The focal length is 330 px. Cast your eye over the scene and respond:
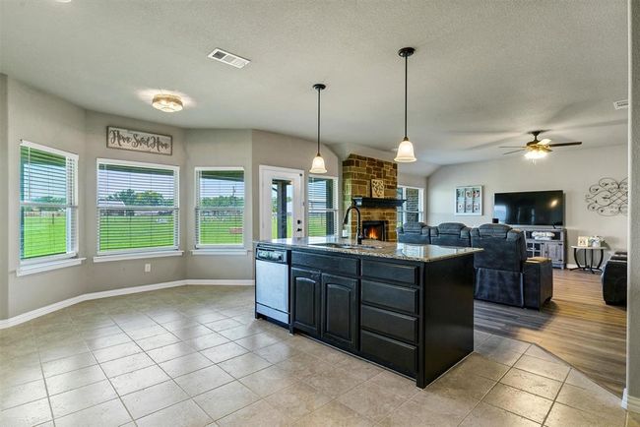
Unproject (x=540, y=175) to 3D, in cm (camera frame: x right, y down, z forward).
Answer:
(537, -93, 795)

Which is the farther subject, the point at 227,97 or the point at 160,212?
the point at 160,212

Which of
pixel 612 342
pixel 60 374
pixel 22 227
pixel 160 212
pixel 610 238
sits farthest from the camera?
pixel 610 238

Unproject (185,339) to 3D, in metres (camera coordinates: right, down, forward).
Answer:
(-1.31, 1.23, 3.17)

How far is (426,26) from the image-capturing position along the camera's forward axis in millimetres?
2488

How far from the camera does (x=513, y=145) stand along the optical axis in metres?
6.77

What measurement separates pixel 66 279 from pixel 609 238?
9972 mm

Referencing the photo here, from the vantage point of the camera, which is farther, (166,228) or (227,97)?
(166,228)

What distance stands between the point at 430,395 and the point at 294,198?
4.28m

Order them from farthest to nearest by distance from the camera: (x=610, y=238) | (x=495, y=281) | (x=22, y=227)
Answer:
(x=610, y=238)
(x=495, y=281)
(x=22, y=227)

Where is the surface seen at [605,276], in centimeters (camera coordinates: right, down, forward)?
(384, 86, 439)

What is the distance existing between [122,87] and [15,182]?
1555 mm

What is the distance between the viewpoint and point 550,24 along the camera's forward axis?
8.10 feet

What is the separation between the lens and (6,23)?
2502 mm

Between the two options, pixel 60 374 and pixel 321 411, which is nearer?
pixel 321 411

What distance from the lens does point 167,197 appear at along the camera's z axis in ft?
17.5

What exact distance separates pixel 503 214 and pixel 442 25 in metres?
7.03

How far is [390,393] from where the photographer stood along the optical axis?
226 centimetres

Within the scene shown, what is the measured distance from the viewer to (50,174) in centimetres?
406

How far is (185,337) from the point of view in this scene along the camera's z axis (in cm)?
322

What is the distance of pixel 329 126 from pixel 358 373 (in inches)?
155

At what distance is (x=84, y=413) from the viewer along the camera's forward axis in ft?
6.62

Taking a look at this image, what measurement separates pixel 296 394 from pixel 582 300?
177 inches
